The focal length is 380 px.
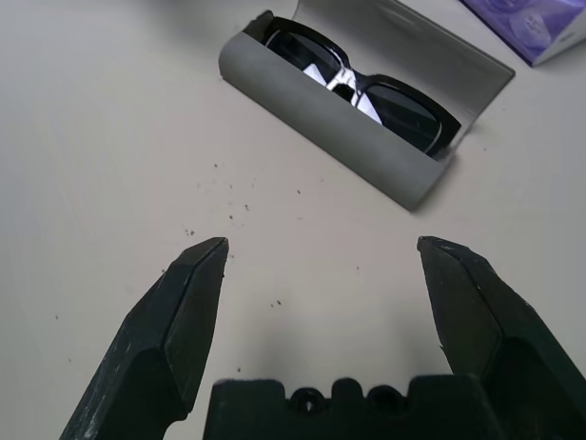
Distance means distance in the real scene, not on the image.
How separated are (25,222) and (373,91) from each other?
20.3 centimetres

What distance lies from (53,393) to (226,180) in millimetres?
129

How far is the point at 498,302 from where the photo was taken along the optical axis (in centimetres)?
8.7

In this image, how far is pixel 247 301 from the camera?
18.6cm

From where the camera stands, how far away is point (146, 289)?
181 millimetres

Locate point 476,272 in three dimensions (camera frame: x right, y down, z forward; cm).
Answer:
(4.7, 1.4, 9.7)

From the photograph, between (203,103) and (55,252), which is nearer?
(55,252)

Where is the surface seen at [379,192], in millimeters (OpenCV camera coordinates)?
(51, -16, 224)

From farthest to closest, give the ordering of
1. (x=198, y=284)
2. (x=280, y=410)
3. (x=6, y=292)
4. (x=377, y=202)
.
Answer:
(x=377, y=202), (x=6, y=292), (x=198, y=284), (x=280, y=410)

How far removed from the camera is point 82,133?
0.688 ft

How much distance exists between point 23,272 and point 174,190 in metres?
0.082

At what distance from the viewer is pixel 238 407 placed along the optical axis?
0.060m

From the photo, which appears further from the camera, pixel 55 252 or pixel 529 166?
pixel 529 166

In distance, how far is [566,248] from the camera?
0.227m

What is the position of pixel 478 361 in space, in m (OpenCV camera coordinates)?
(0.043, 0.033, 0.087)

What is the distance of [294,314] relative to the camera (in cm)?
18.7

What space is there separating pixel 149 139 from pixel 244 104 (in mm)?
62

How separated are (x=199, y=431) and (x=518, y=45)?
0.333 metres

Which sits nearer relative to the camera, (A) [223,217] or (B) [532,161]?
(A) [223,217]

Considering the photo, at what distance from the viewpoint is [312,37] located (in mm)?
240

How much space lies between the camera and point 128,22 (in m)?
0.250

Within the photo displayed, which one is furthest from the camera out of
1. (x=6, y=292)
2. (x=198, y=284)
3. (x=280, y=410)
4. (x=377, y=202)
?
(x=377, y=202)
